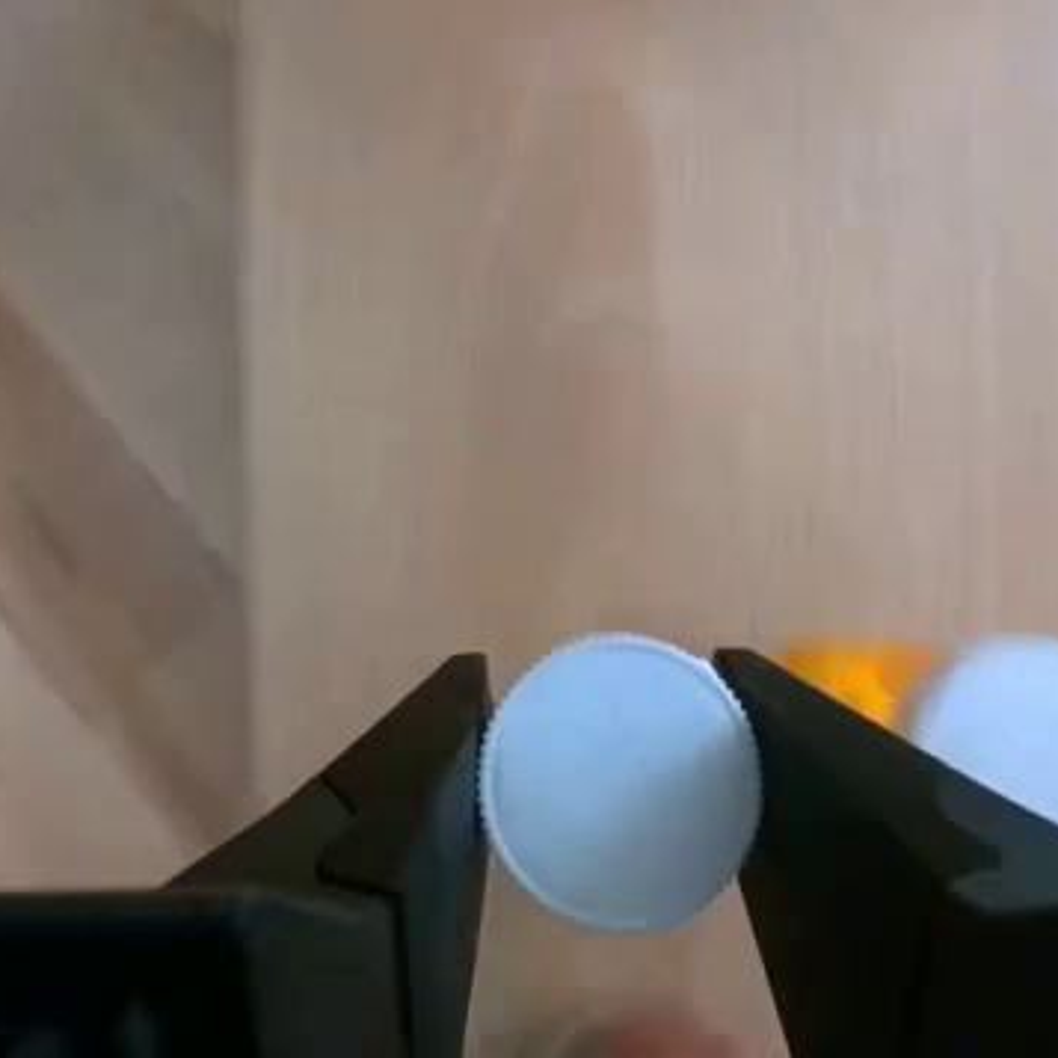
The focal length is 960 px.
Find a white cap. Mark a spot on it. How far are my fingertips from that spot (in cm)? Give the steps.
Where the fingertips would meet: at (614, 691), depth ≈ 10.9 cm
White cap: at (617, 766), depth ≈ 8.6 cm
Ahead = object depth − fingertip depth = 8.6 − 10.9 = -2.3 cm
Right of the fingertips ≈ -0.2 cm
Down from the fingertips ≈ 0.3 cm
Total distance = √(ahead² + right² + down²) = √((-2.3)² + (-0.2)² + 0.3²) = 2.3 cm
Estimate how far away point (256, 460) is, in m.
0.166
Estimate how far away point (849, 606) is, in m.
0.166
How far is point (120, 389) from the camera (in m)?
0.204
